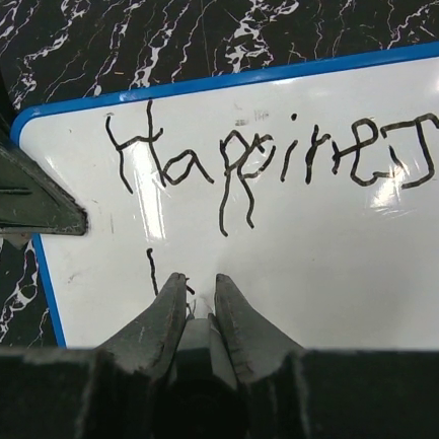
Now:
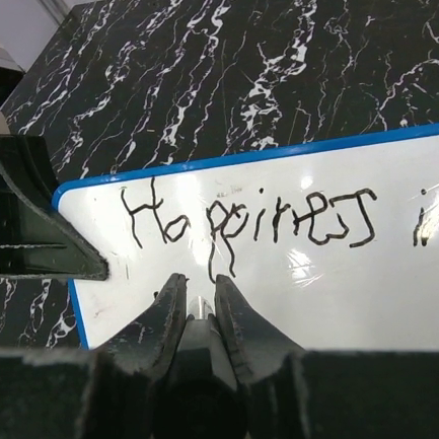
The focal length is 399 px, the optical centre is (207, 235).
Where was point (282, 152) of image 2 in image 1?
[320, 67]
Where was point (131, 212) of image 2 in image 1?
[119, 147]
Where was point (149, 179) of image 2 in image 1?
[145, 103]
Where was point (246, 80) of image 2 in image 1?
[230, 19]
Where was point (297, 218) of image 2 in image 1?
[338, 152]
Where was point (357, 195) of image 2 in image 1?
[417, 122]
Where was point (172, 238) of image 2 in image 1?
[174, 180]
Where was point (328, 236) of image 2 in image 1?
[376, 175]
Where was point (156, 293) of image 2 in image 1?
[150, 250]
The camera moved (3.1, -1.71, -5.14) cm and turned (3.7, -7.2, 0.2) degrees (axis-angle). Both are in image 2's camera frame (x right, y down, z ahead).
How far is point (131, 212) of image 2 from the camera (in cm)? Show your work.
Same point in image 1: (119, 147)
Lens distortion: small
With the camera's turn undone = (119, 147) rotated by (-3.7, 7.2, -0.2) degrees = (171, 175)
Parallax in x = 171 − 131 = 40 px
Pixels from centre = 171 − 207 = -36 px
Depth = (focal length × move right − pixels from centre × move ahead) / parallax = (399 × 3.1 − (-36) × (-5.14)) / 40 = (1236.9 − 185.04) / 40 = 1051.86 / 40 = 26.3 cm
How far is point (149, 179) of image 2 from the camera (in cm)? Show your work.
Same point in image 1: (145, 103)
Lens distortion: small
With the camera's turn undone = (145, 103) rotated by (-3.7, 7.2, -0.2) degrees = (196, 132)
Parallax in x = 196 − 149 = 47 px
Pixels from centre = 196 − 207 = -11 px
Depth = (focal length × move right − pixels from centre × move ahead) / parallax = (399 × 3.1 − (-11) × (-5.14)) / 47 = (1236.9 − 56.54) / 47 = 1180.36 / 47 = 25.1 cm
